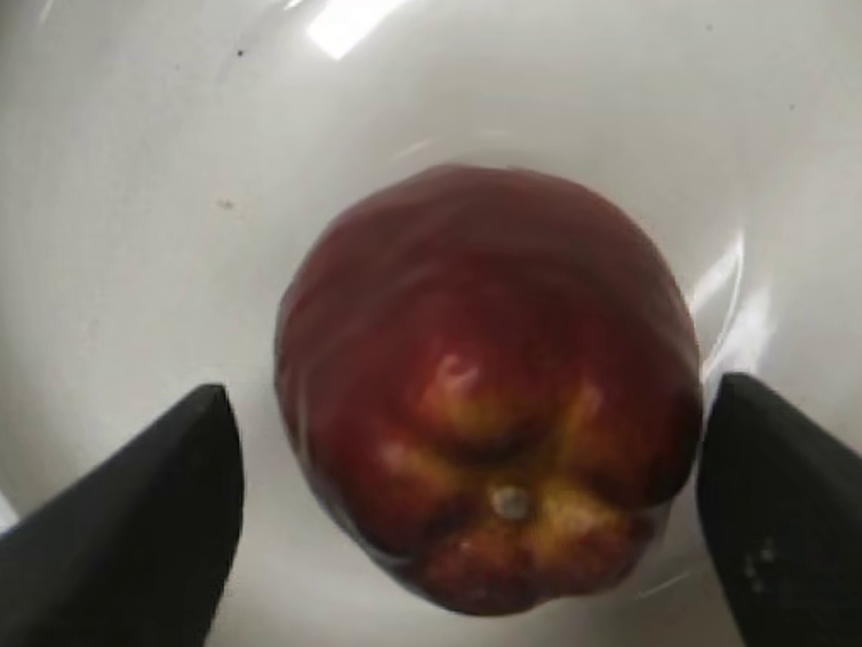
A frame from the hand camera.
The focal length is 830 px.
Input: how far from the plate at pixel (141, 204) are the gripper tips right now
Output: roughly 8.5 cm
